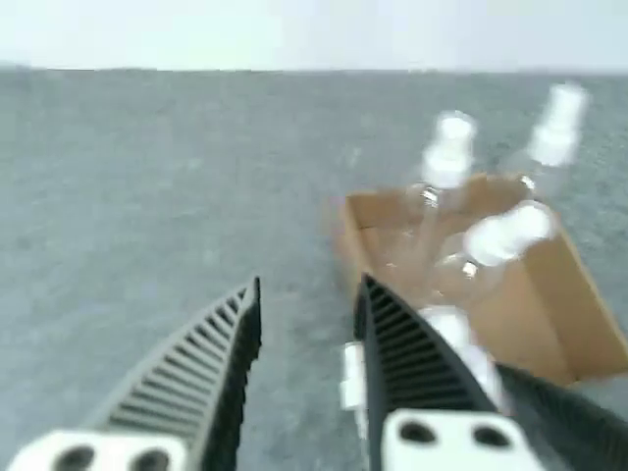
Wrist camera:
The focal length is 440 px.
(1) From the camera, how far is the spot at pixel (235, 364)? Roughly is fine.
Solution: 98 mm
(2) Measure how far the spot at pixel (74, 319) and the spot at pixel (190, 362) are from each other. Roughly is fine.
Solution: 269 mm
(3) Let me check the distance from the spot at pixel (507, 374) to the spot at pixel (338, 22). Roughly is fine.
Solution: 359 mm
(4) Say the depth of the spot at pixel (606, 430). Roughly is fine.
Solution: 157 mm
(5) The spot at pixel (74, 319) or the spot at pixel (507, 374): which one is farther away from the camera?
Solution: The spot at pixel (74, 319)
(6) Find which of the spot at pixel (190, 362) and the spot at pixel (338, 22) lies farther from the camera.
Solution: The spot at pixel (338, 22)
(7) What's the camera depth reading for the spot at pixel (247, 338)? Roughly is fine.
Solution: 112 mm
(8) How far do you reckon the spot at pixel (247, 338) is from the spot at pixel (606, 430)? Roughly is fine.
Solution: 137 mm
